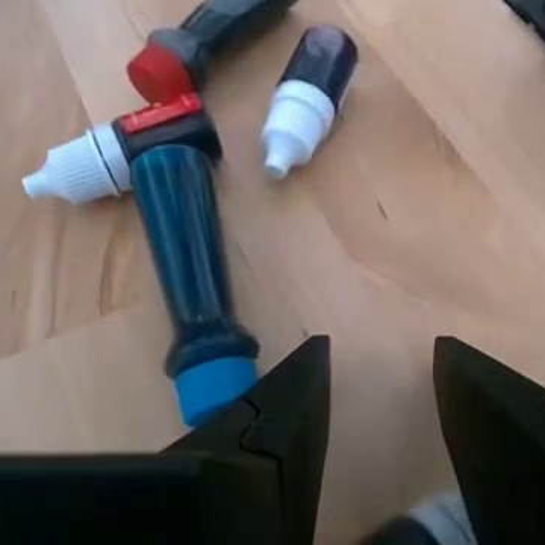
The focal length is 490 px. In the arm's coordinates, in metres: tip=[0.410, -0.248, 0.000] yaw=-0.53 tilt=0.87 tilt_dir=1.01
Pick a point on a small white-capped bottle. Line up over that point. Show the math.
Small white-capped bottle: pixel (435, 521)
Where the gripper would land: (384, 364)
Error right in the image: about 0.008 m
Error up in the image: about -0.032 m
Image right, in the arm's axes = (cos(yaw), sin(yaw)) = (cos(-0.53), sin(-0.53)) = (0.863, -0.506)
Image up, in the arm's axes = (-sin(yaw), cos(yaw)) = (0.506, 0.863)
Move = error right * image right + error up * image up = 0.008 * (0.863, -0.506) + (-0.032) * (0.506, 0.863) = (-0.009, -0.032) m
Goal = tip + move = (0.410, -0.248) + (-0.009, -0.032) = (0.401, -0.280) m
Length of the move = sqrt((-0.009)^2 + (-0.032)^2) = 0.033 m
Lined up before the move (within 0.02 m)? 0.033 >= 0.02, so no
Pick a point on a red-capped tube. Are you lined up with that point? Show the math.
Red-capped tube: pixel (193, 44)
Where the gripper would land: (384, 364)
Error right in the image: about -0.050 m
Error up in the image: about 0.082 m
Image right, in the arm's axes = (cos(yaw), sin(yaw)) = (cos(-0.53), sin(-0.53)) = (0.863, -0.506)
Image up, in the arm's axes = (-sin(yaw), cos(yaw)) = (0.506, 0.863)
Move = error right * image right + error up * image up = -0.050 * (0.863, -0.506) + 0.082 * (0.506, 0.863) = (-0.002, 0.096) m
Goal = tip + move = (0.410, -0.248) + (-0.002, 0.096) = (0.408, -0.152) m
Length of the move = sqrt((-0.002)^2 + 0.096^2) = 0.096 m
Lined up (within 0.02 m)? 0.096 >= 0.02, so no
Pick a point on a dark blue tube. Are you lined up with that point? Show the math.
Dark blue tube: pixel (188, 259)
Where the gripper would land: (384, 364)
Error right in the image: about -0.042 m
Error up in the image: about 0.015 m
Image right, in the arm's axes = (cos(yaw), sin(yaw)) = (cos(-0.53), sin(-0.53)) = (0.863, -0.506)
Image up, in the arm's axes = (-sin(yaw), cos(yaw)) = (0.506, 0.863)
Move = error right * image right + error up * image up = -0.042 * (0.863, -0.506) + 0.015 * (0.506, 0.863) = (-0.029, 0.034) m
Goal = tip + move = (0.410, -0.248) + (-0.029, 0.034) = (0.381, -0.214) m
Length of the move = sqrt((-0.029)^2 + 0.034^2) = 0.045 m
Lined up (within 0.02 m)? 0.045 >= 0.02, so no
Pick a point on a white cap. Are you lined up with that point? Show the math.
White cap: pixel (305, 91)
Where the gripper would land: (384, 364)
Error right in the image: about -0.020 m
Error up in the image: about 0.064 m
Image right, in the arm's axes = (cos(yaw), sin(yaw)) = (cos(-0.53), sin(-0.53)) = (0.863, -0.506)
Image up, in the arm's axes = (-sin(yaw), cos(yaw)) = (0.506, 0.863)
Move = error right * image right + error up * image up = -0.020 * (0.863, -0.506) + 0.064 * (0.506, 0.863) = (0.015, 0.065) m
Goal = tip + move = (0.410, -0.248) + (0.015, 0.065) = (0.425, -0.183) m
Length of the move = sqrt(0.015^2 + 0.065^2) = 0.067 m
Lined up (within 0.02 m)? 0.067 >= 0.02, so no
